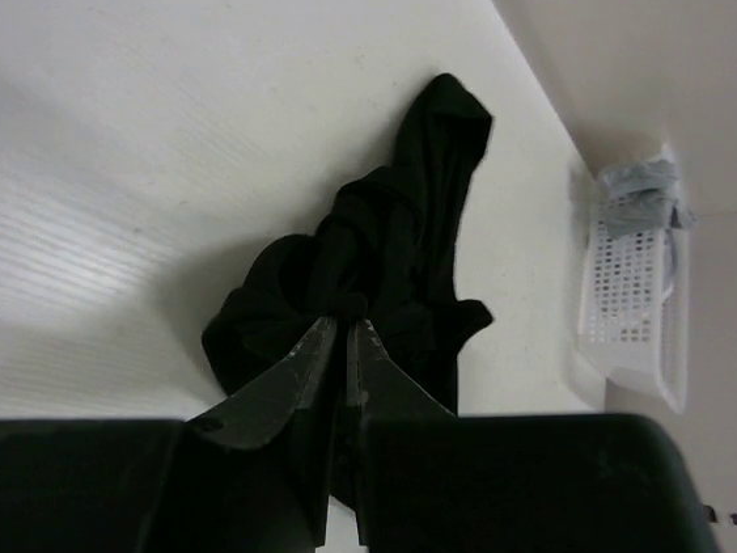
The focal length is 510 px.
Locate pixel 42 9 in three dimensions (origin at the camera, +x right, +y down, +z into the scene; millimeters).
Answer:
(-134, -109, 203)

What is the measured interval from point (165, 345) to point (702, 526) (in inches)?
9.48

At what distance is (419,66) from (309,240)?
21.6cm

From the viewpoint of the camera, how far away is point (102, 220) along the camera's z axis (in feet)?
0.72

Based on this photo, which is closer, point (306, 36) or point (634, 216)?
point (306, 36)

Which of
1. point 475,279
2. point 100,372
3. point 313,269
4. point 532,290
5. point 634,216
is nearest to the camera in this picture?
point 100,372

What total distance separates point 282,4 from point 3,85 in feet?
0.56

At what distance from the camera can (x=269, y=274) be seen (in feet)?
0.86

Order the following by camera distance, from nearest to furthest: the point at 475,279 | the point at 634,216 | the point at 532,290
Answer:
1. the point at 475,279
2. the point at 532,290
3. the point at 634,216

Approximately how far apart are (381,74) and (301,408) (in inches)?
13.59

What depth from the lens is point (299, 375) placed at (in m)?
0.10

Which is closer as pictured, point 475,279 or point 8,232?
point 8,232

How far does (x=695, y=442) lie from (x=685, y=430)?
20 mm

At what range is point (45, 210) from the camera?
0.664 feet

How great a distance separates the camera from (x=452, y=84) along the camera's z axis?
16.64 inches

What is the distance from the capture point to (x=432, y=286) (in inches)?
15.33

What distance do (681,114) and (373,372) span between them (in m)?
0.75

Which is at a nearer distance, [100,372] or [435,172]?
[100,372]

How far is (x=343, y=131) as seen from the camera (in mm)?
344

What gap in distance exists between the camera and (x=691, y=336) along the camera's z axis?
0.82 metres

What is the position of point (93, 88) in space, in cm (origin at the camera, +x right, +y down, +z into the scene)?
(-12.0, -8.2, 21.8)

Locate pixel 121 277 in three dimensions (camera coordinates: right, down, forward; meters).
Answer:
(-0.111, 0.000, 0.225)

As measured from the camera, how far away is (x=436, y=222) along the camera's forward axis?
1.282 ft
